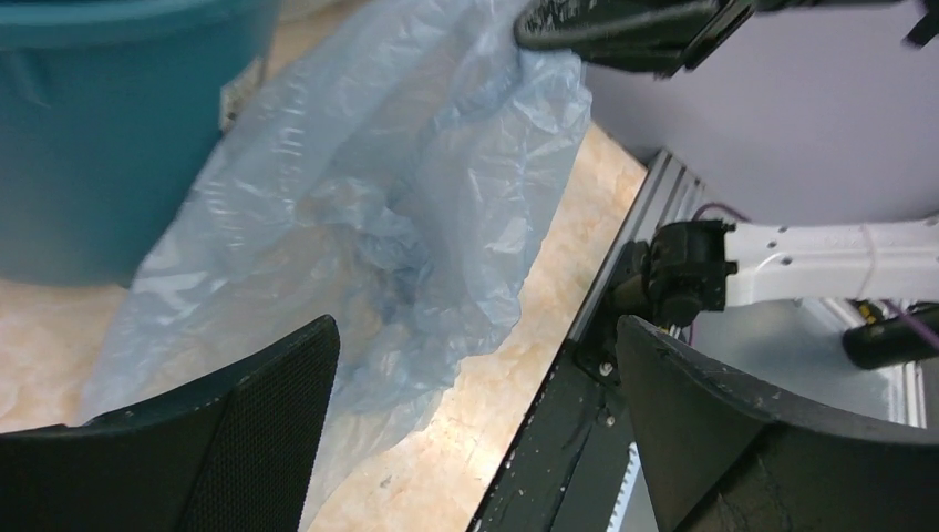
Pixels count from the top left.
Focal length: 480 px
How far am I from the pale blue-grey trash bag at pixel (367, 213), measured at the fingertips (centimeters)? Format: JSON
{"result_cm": 17.0}

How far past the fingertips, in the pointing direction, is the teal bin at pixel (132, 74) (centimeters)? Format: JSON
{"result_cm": 7.7}

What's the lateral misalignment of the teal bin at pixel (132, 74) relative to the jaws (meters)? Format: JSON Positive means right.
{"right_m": -0.122}

